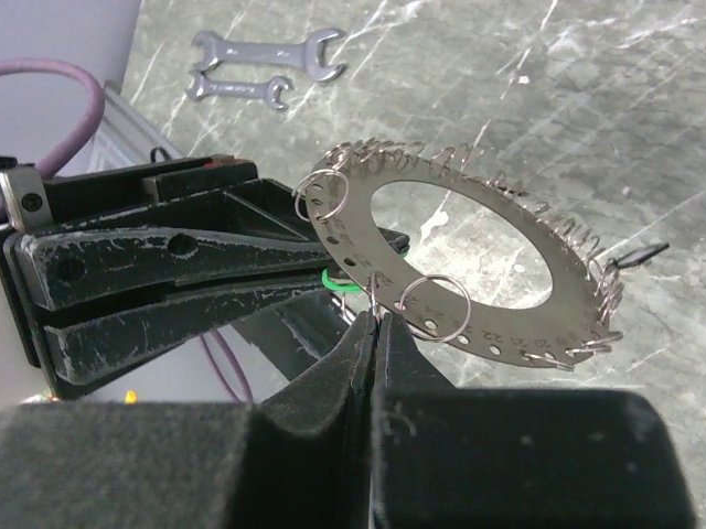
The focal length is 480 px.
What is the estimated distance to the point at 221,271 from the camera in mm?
176

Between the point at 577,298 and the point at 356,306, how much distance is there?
300 millimetres

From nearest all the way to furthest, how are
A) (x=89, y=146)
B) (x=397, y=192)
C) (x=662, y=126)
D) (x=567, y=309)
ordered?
1. (x=567, y=309)
2. (x=662, y=126)
3. (x=397, y=192)
4. (x=89, y=146)

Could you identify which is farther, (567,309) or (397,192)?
(397,192)

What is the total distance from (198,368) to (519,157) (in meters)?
0.488

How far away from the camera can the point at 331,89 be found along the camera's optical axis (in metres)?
0.459

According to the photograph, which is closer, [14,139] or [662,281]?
[662,281]

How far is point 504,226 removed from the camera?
1.204 feet

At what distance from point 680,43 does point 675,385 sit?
8.87 inches

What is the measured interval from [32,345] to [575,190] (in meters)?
0.323

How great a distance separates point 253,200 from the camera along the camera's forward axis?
21.6 cm

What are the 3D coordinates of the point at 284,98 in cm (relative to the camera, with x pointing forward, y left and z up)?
(49.9, 6.9, 17.0)

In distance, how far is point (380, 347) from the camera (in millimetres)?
109

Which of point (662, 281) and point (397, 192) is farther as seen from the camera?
point (397, 192)

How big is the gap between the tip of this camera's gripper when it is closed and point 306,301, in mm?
366

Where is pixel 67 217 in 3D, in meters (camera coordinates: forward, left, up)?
(0.182, 0.102, 0.017)

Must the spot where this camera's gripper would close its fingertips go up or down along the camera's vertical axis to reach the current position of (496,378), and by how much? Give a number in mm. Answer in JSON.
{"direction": "down", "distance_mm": 76}

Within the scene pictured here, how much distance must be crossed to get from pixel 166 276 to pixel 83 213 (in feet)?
0.146

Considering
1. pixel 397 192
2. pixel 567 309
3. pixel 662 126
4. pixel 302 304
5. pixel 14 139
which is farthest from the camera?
pixel 14 139

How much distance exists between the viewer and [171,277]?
172 millimetres

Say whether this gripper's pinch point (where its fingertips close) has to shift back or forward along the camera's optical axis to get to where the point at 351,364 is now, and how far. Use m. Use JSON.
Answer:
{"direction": "back", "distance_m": 0.051}

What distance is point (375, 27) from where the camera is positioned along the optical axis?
421mm

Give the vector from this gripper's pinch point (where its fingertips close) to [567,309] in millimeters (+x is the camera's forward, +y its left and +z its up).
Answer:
(31, -74, 0)

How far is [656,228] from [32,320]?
33.9cm

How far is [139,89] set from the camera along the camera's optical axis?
0.660 m

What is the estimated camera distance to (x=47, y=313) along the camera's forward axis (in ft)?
0.545

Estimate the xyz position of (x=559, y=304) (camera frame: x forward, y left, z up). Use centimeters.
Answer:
(18.1, -8.1, -1.6)
